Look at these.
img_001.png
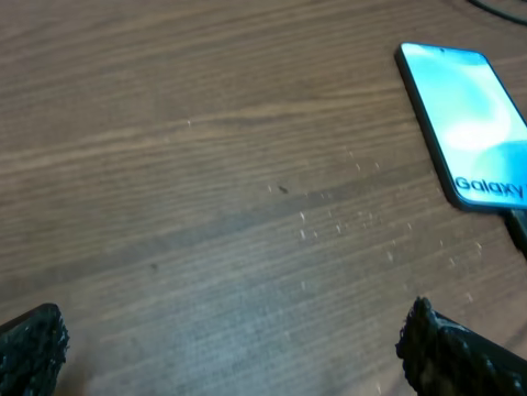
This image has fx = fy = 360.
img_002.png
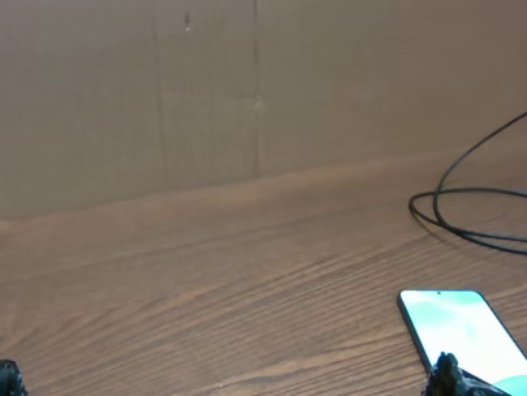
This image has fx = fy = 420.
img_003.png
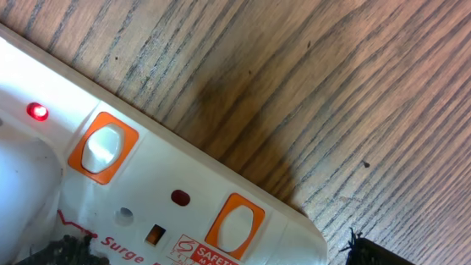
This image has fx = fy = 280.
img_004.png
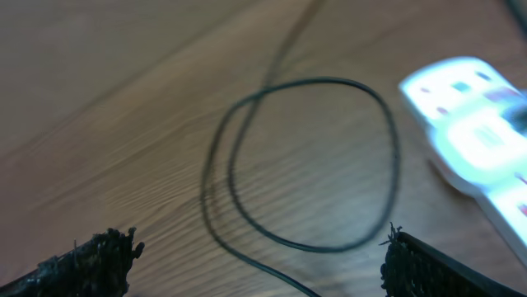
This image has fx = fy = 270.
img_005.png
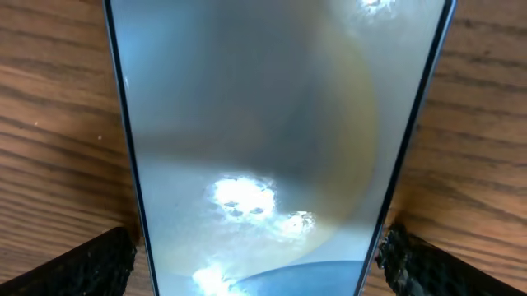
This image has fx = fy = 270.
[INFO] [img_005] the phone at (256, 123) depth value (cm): 7.6
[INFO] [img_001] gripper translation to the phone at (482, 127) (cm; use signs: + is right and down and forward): +16.3, -1.1, +16.5
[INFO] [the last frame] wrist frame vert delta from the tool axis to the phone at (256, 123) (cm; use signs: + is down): -4.5
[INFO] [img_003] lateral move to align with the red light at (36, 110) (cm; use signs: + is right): -6.0
